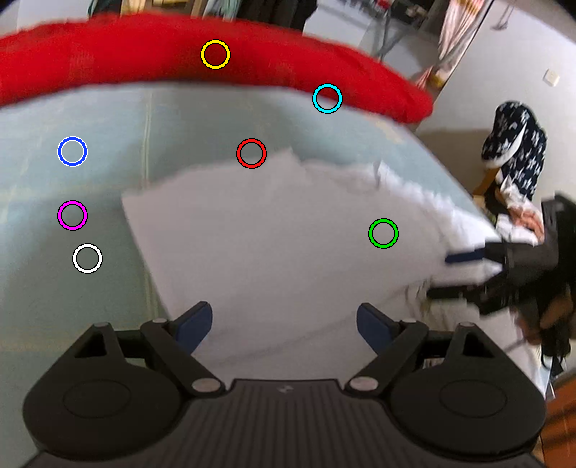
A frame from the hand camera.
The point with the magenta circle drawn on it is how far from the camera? about 17.3 centimeters
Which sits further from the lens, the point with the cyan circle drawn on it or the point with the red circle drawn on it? the point with the cyan circle drawn on it
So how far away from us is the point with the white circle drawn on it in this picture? about 15.8 centimeters
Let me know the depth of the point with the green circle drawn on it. about 28.8 centimeters
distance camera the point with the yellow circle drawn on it about 39.9 centimeters
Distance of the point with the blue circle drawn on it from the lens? about 21.9 centimeters
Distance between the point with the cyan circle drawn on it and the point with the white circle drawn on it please about 61.7 centimeters
